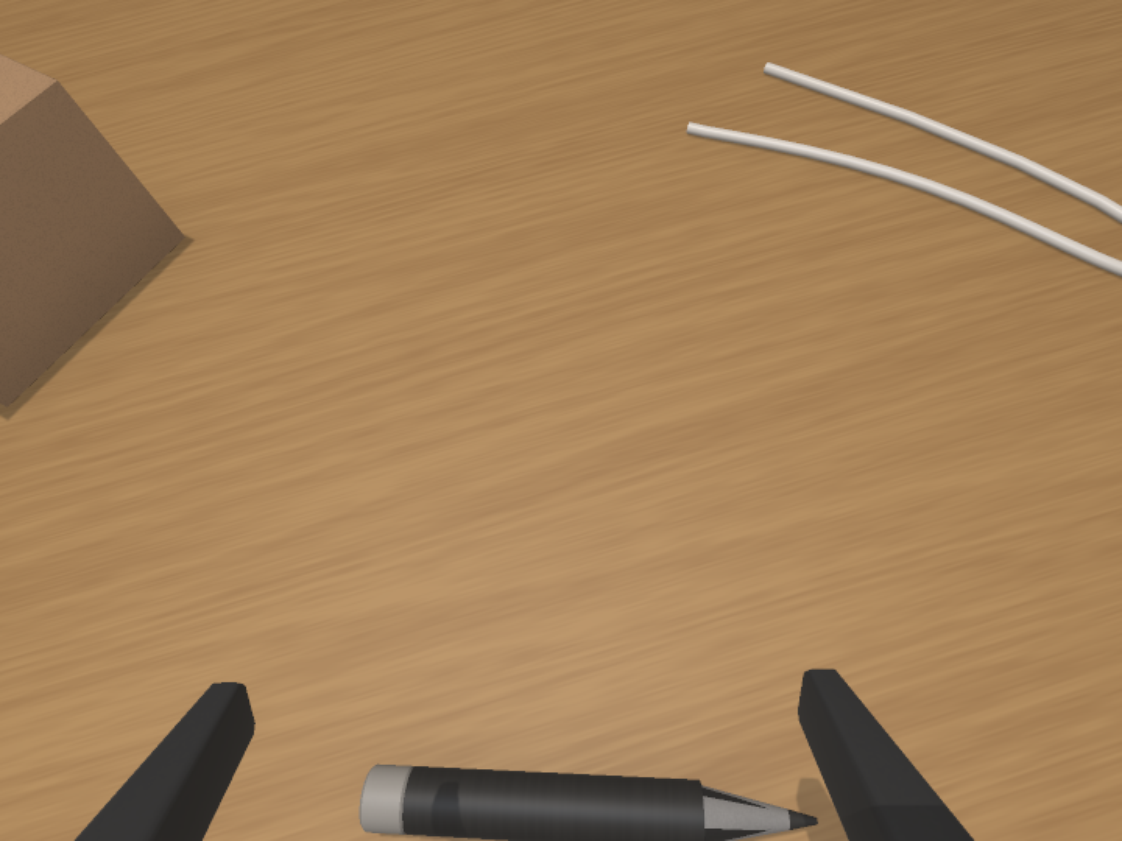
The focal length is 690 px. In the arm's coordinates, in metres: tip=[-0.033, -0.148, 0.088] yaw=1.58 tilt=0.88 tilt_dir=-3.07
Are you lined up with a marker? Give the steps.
Marker: pixel (560, 807)
Where the gripper would land if lowered straight down: (570, 732)
Gap right in the image ≈ -0.002 m
Gap up in the image ≈ -0.021 m
Image right, in the arm's axes = (cos(yaw), sin(yaw)) = (cos(1.58), sin(1.58)) = (-0.009, 1.000)
Image up, in the arm's axes = (-sin(yaw), cos(yaw)) = (-1.000, -0.009)
Move = gap right × image right + gap up × image up = -0.002 × (-0.009, 1.000) + (-0.021) × (-1.000, -0.009) = (0.021, -0.002) m
New position = tip + move = (-0.033, -0.148) + (0.021, -0.002) = (-0.012, -0.150) m
Length of the move = √(0.021² + (-0.002)²) = 0.021 m
Lined up (within 0.02 m)? 0.021 ≥ 0.02, so no
